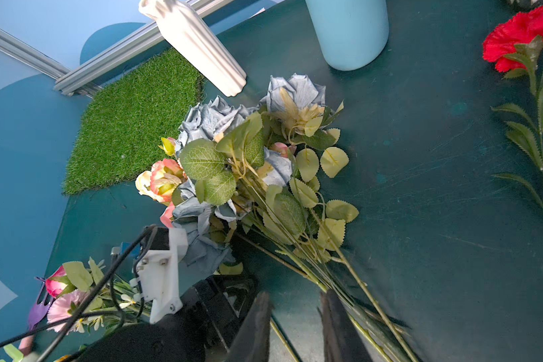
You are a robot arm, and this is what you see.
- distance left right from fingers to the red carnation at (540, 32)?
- 23.6 centimeters to the right
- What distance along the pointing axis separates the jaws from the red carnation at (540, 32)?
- 18.9 centimeters
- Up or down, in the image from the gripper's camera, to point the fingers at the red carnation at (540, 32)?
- up
